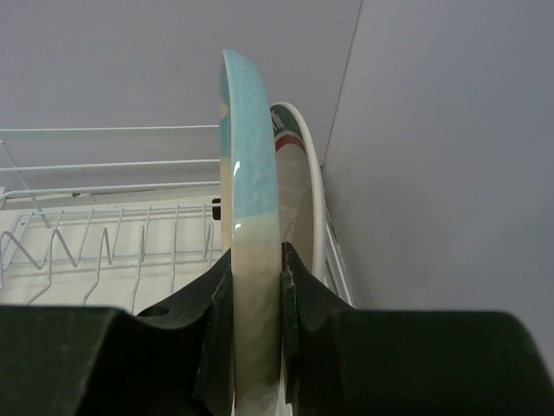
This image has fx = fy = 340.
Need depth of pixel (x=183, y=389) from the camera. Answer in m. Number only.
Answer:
0.057
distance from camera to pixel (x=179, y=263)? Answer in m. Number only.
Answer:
0.359
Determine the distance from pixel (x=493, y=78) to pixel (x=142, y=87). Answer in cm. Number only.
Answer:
31.5
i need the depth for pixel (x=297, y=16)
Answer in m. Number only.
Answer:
0.323
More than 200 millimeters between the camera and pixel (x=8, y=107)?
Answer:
Yes.
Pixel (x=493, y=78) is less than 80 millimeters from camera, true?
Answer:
No.
